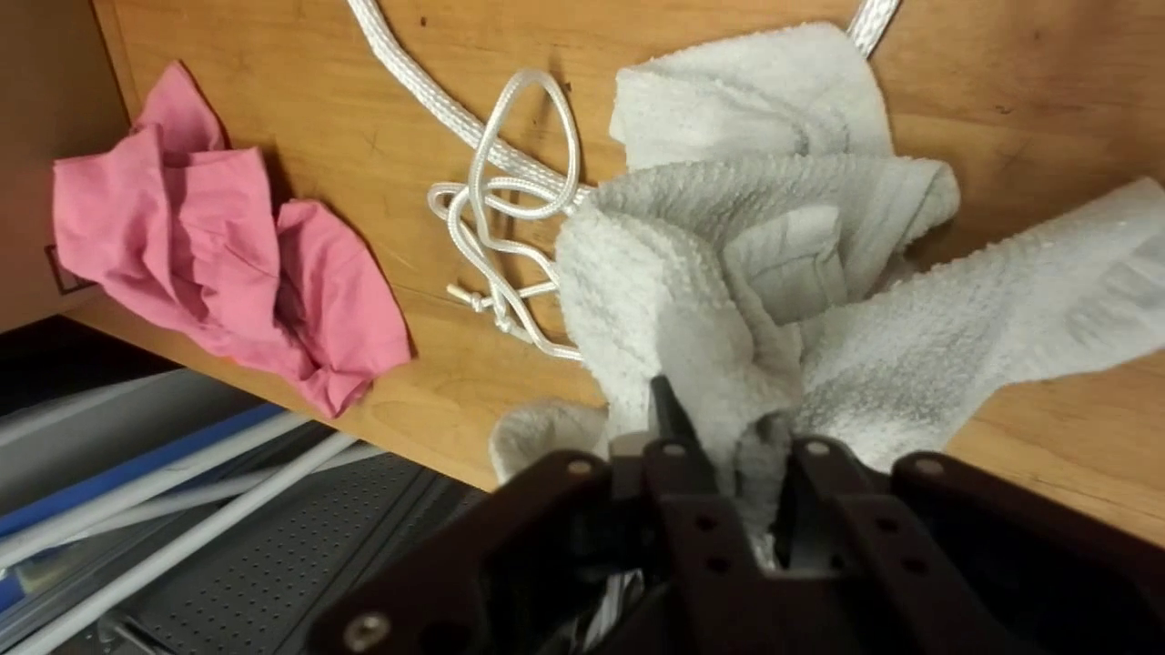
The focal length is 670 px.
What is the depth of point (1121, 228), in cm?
20.5
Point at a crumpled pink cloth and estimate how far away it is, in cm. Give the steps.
Location: (228, 246)
Edge pixels: (108, 152), (360, 396)
Size in the image = sqrt((360 - 108)^2 + (396 - 152)^2) = 351 px
True size: about 23.3 cm
Depth = focal length * true size / size in the image = 670 * 23.3 / 351 = 44.5 cm
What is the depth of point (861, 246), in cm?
26.8
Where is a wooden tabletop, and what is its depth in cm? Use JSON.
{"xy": [1047, 117], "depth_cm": 25.7}
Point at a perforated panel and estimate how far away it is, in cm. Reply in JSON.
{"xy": [246, 582], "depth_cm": 101.2}
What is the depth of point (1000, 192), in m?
0.274
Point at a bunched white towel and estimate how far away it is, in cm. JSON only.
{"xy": [682, 300], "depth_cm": 16.4}
